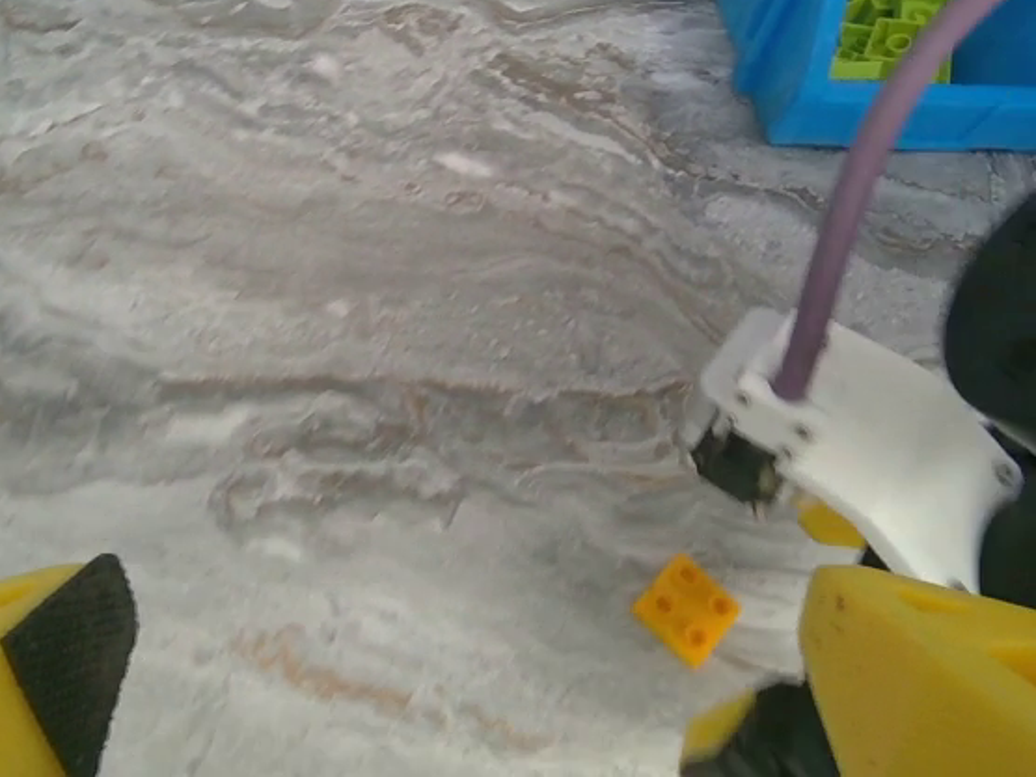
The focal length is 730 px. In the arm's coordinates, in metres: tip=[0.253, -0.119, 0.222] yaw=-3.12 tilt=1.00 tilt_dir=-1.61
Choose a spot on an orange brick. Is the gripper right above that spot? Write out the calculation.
Orange brick: pixel (684, 608)
Where the gripper would land: (411, 721)
Offset right in the image ≈ 0.107 m
Offset up in the image ≈ 0.039 m
Image right, in the arm's axes = (cos(yaw), sin(yaw)) = (cos(-3.12), sin(-3.12)) = (-1.000, -0.022)
Image up, in the arm's axes = (-sin(yaw), cos(yaw)) = (0.022, -1.000)
Move = offset right · image right + offset up · image up = 0.107 · (-1.000, -0.022) + 0.039 · (0.022, -1.000) = (-0.106, -0.041) m
New position = tip + move = (0.253, -0.119) + (-0.106, -0.041) = (0.147, -0.160) m
Length of the move = √((-0.106)² + (-0.041)²) = 0.114 m
Lined up (within 0.02 m)? 0.114 ≥ 0.02, so no
